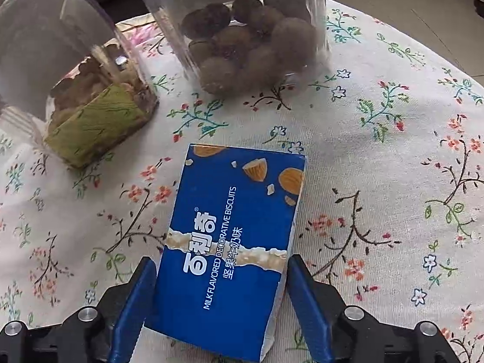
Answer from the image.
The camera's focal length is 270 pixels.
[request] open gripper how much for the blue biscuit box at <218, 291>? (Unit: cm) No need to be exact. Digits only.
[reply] 5
